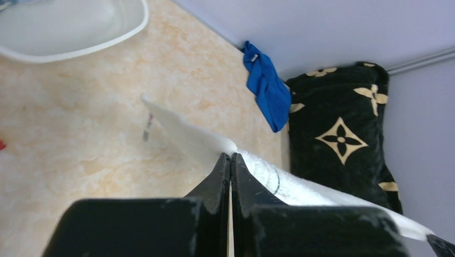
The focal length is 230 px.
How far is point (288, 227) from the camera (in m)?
0.031
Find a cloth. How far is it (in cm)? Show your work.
Position in the image: (266, 85)
Edge pixels: (244, 47), (286, 121)
Apparent span = √((286 - 244)² + (121 - 47)²) = 85 px
Physical span ≈ 31.8 cm
Depth = focal length · physical span / apparent span = 230 · 31.8 / 85 = 86.0 cm
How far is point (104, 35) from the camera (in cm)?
46.4
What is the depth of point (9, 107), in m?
0.348
